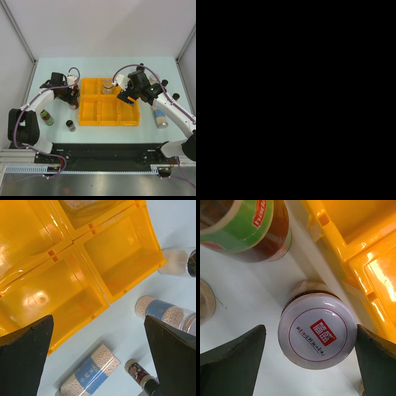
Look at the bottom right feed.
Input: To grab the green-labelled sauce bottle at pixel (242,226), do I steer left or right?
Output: left
